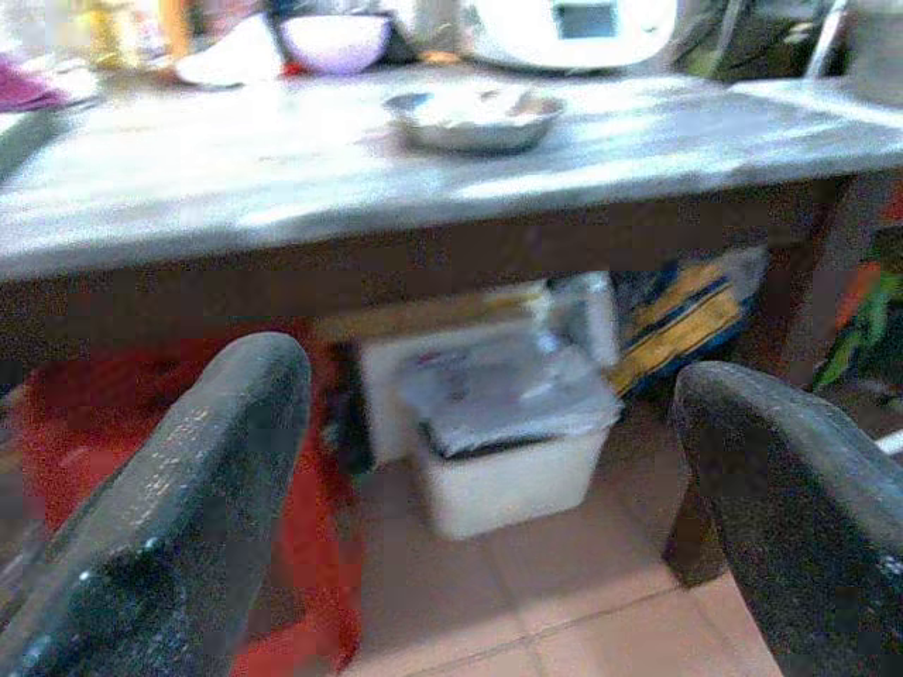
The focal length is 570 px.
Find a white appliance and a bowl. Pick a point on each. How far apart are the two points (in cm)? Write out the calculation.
White appliance: pixel (522, 34), depth ≈ 75.2 cm
Bowl: pixel (333, 45), depth ≈ 75.9 cm
Gap in the image plane ≈ 25.2 cm
Depth gap = 75.9 - 75.2 = 0.7 cm
Straight-line distance = sqrt(gap in the image plane^2 + depth gap^2) = sqrt(25.2^2 + 0.7^2) = 25.2 cm
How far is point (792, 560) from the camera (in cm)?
7.0
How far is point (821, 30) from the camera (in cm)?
83.5
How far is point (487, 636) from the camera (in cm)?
86.3
